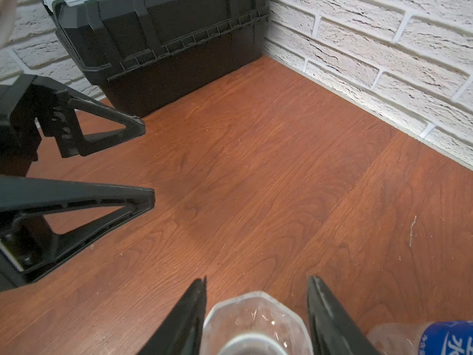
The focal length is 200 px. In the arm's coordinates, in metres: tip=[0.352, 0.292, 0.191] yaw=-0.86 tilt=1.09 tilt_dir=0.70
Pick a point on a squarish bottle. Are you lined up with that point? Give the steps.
Squarish bottle: pixel (448, 339)
Spot straight below the gripper: (254, 317)
Error right in the picture ~ 0.142 m
Error up in the picture ~ -0.016 m
Picture right, in the arm's axes = (cos(yaw), sin(yaw)) = (cos(-0.86), sin(-0.86)) = (0.652, -0.758)
Picture up, in the arm's axes = (-sin(yaw), cos(yaw)) = (0.758, 0.652)
Move = error right * picture right + error up * picture up = 0.142 * (0.652, -0.758) + (-0.016) * (0.758, 0.652) = (0.080, -0.118) m
Target = tip + move = (0.352, 0.292) + (0.080, -0.118) = (0.432, 0.174) m
Length of the move = sqrt(0.080**2 + (-0.118)**2) = 0.143 m
Lined up (within 0.02 m)? 0.143 >= 0.02, so no
